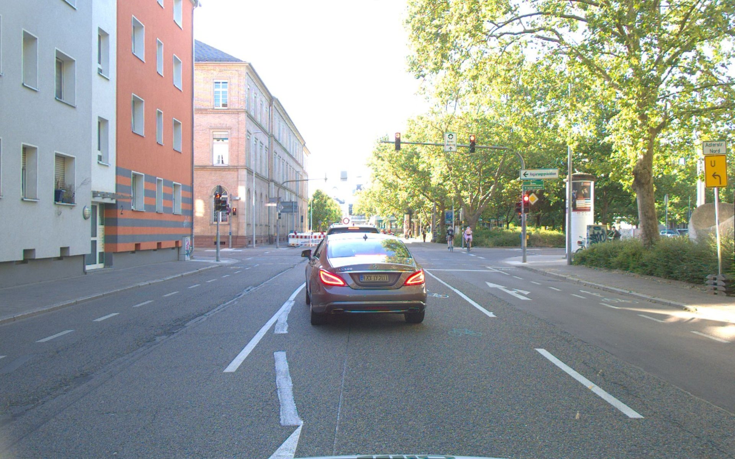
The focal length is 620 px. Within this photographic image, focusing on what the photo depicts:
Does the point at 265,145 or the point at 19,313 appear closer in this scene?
the point at 19,313

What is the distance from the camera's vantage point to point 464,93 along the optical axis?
76.3 ft

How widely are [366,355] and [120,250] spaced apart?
16584 millimetres

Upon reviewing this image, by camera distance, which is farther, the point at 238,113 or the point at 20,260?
the point at 238,113

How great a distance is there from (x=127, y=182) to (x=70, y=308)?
10.2 m

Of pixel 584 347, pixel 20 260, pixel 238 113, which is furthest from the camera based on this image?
pixel 238 113

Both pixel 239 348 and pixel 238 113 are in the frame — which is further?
pixel 238 113

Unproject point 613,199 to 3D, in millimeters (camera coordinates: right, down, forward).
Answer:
(21951, -2314, 56666)

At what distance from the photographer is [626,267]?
20.9m

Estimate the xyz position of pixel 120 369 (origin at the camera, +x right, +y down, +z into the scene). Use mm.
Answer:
(-2899, 1564, 7062)

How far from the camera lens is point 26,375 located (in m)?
6.83

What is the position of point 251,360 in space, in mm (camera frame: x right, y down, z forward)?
(-1464, 1534, 7409)

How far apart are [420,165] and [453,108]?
8852 mm

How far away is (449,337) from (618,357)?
2.27 metres

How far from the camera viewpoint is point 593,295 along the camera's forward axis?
15414mm

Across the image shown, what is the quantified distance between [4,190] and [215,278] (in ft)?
23.1

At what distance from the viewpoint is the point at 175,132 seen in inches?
1136

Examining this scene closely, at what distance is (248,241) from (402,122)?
102 ft

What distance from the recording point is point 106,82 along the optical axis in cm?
2052

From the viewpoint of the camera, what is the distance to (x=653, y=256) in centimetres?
1905

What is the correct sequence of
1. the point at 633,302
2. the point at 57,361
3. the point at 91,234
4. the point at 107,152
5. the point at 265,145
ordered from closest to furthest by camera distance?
the point at 57,361 → the point at 633,302 → the point at 91,234 → the point at 107,152 → the point at 265,145

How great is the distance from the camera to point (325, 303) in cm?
920

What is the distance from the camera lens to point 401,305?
29.9 ft
